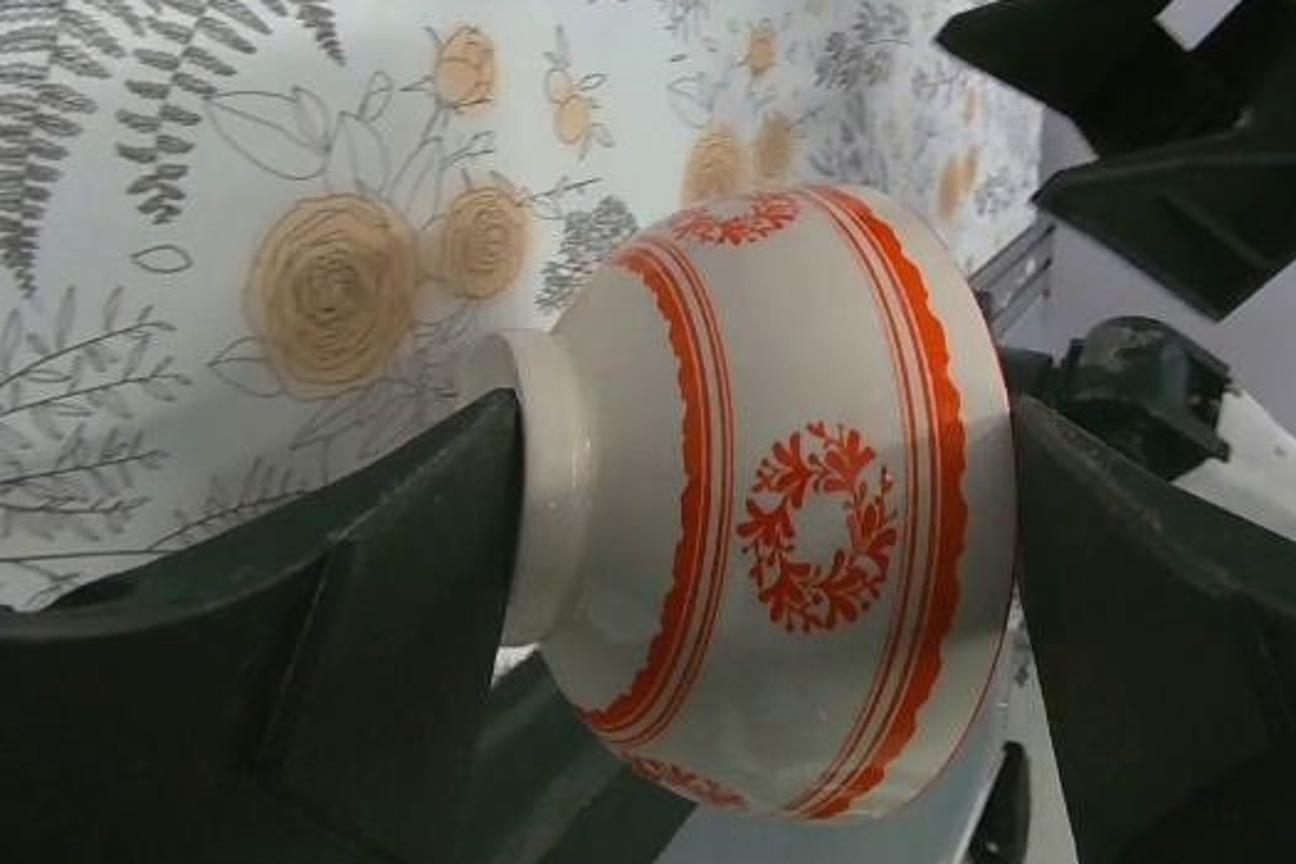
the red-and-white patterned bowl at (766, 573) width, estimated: 0.069 m
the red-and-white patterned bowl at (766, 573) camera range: 0.126 m
